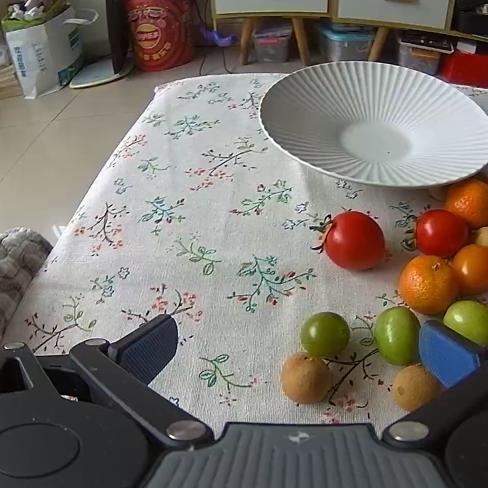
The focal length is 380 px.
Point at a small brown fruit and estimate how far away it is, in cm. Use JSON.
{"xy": [305, 375], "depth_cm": 17.9}
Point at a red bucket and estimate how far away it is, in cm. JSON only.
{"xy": [158, 18], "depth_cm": 107.9}
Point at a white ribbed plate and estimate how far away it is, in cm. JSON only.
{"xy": [359, 121], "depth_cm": 35.5}
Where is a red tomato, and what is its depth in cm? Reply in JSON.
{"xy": [443, 233], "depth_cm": 23.5}
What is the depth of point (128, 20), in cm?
108.7
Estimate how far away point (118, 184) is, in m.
0.309
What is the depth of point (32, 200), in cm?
79.6
